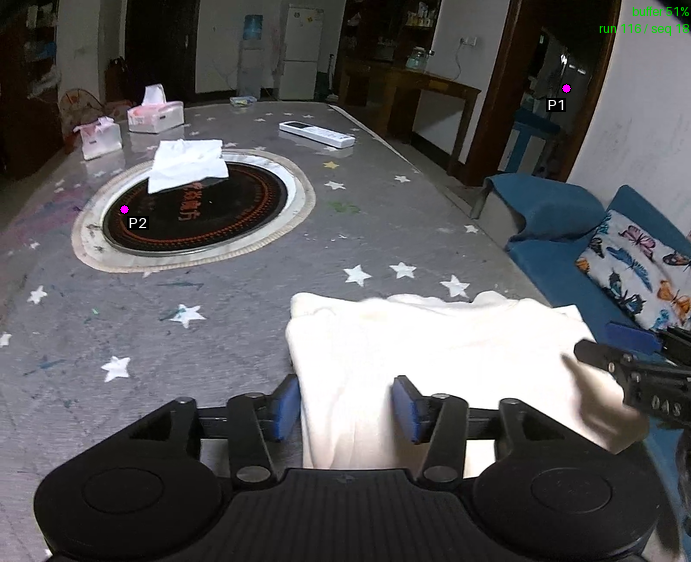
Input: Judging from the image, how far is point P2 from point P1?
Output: 404.0cm
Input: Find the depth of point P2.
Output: 31.5cm
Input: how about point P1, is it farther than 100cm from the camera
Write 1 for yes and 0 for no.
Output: 1
